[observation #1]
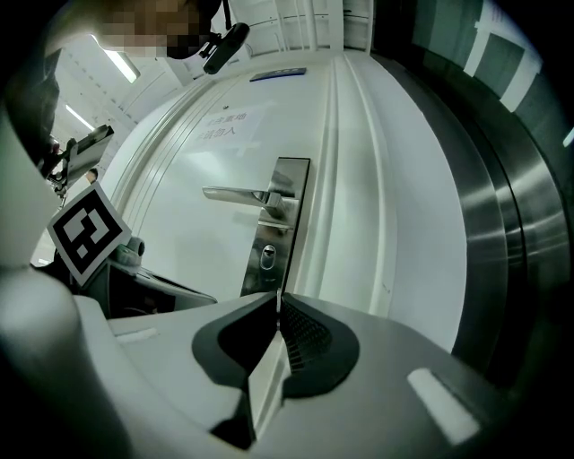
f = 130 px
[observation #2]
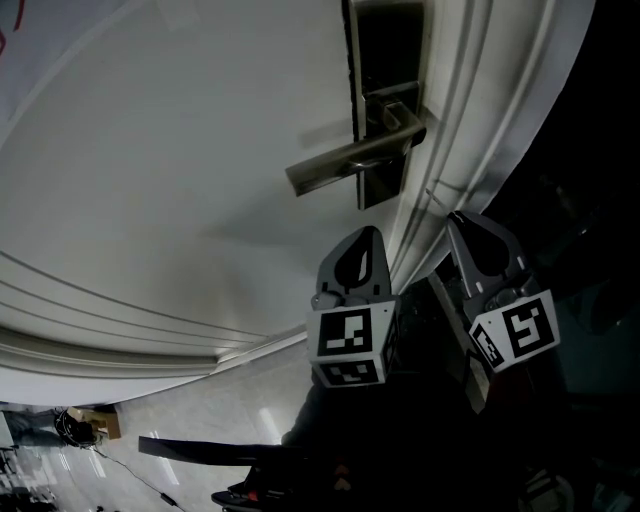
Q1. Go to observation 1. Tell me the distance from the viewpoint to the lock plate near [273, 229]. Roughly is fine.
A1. The lock plate near [273, 229] sits about 22 centimeters away.

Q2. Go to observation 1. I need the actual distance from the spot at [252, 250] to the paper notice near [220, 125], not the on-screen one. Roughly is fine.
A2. Somewhere around 46 centimeters.

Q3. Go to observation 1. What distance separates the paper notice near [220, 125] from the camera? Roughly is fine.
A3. 38 centimeters or so.

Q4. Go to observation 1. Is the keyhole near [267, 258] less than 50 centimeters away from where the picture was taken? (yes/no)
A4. Yes.

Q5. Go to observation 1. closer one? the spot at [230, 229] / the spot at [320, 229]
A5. I'd say the spot at [320, 229].

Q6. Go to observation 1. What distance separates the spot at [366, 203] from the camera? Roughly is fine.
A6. 17 centimeters, roughly.

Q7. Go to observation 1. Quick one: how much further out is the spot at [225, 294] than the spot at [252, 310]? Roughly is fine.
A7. Roughly 15 centimeters.

